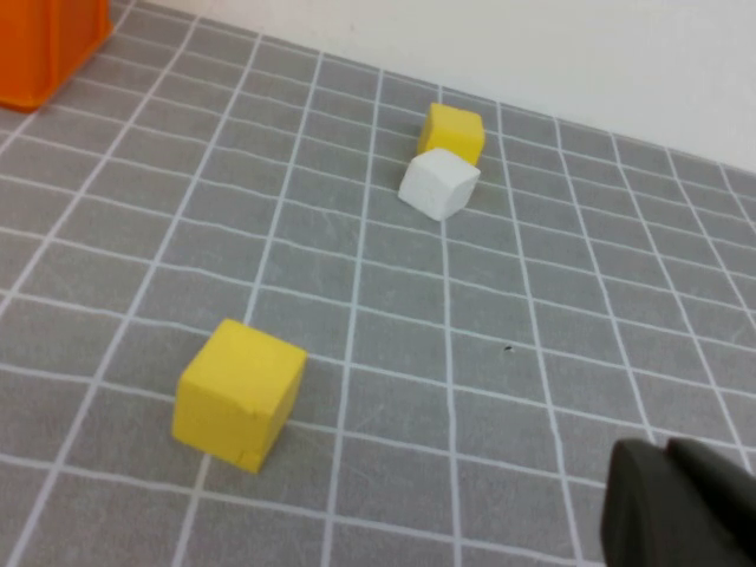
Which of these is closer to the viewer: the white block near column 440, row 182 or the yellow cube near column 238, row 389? Should be the yellow cube.
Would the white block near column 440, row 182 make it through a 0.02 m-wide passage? No
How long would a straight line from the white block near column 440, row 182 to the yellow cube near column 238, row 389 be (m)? I get 0.22 m.
